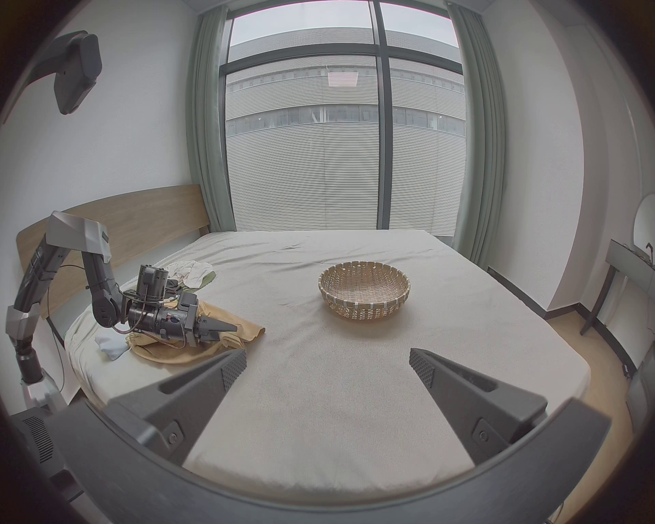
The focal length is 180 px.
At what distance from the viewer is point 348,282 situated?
63.3 cm

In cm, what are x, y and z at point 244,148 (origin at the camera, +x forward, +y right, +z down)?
(133.8, -74.6, -102.9)

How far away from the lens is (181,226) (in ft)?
3.765

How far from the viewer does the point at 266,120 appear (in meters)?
1.232

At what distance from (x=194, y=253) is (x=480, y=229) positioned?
7.309 ft

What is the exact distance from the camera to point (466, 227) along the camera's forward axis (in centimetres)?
124.8

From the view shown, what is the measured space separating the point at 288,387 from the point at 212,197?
1.660 m

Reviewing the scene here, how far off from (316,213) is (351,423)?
148.2cm

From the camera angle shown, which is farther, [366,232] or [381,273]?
[366,232]

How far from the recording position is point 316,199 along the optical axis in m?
1.483

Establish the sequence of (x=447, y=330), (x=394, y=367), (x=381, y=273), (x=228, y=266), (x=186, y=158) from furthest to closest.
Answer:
(x=186, y=158)
(x=228, y=266)
(x=381, y=273)
(x=447, y=330)
(x=394, y=367)

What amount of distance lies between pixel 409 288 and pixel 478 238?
1.401m

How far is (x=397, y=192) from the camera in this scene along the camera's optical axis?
1.330 metres

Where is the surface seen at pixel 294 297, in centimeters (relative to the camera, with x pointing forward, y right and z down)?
(58.5, -11.0, 11.6)

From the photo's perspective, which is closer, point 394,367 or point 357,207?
point 394,367

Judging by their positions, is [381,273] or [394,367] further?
[381,273]

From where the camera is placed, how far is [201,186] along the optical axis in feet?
4.318

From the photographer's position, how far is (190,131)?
110.2cm

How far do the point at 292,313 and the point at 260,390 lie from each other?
0.795 feet

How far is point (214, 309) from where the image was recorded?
1.570ft

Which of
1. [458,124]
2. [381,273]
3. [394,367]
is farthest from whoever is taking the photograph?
[458,124]

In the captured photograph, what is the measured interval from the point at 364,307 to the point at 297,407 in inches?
10.29

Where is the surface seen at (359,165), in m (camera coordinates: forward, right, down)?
(1.361, 0.271, -0.818)
